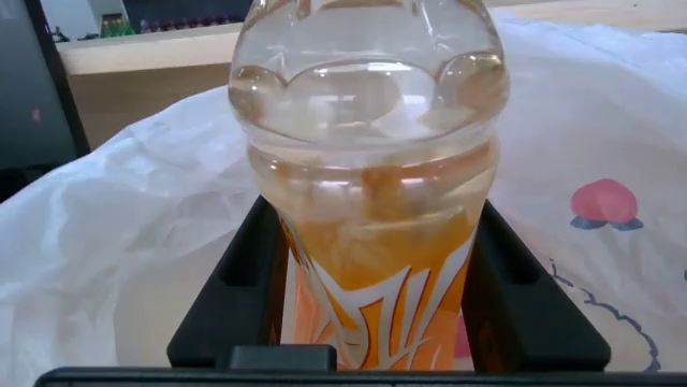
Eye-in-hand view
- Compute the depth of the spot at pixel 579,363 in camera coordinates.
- around 6.4cm
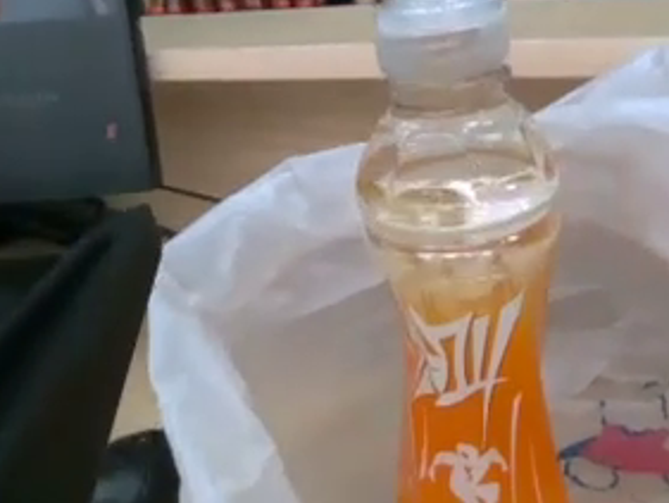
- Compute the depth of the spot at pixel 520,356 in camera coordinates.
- around 25.4cm
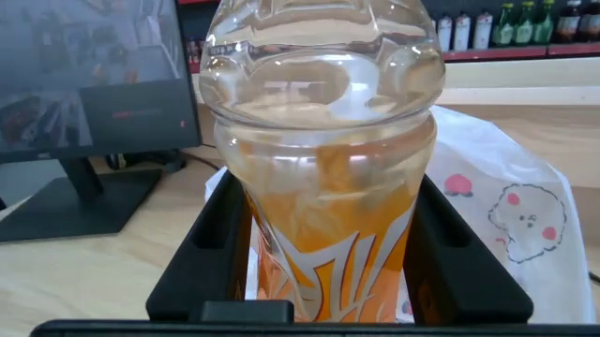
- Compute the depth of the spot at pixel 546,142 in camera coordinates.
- around 42.9cm
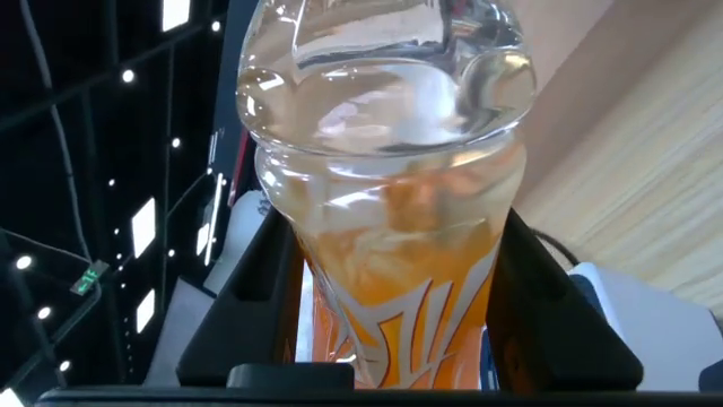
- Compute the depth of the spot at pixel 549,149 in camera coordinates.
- around 36.4cm
